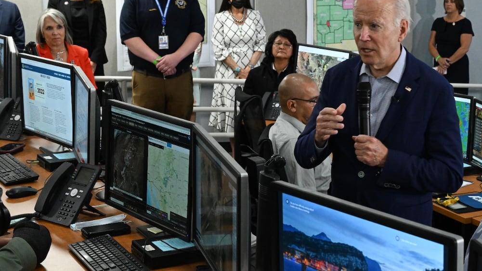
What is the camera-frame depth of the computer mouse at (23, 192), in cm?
279.3
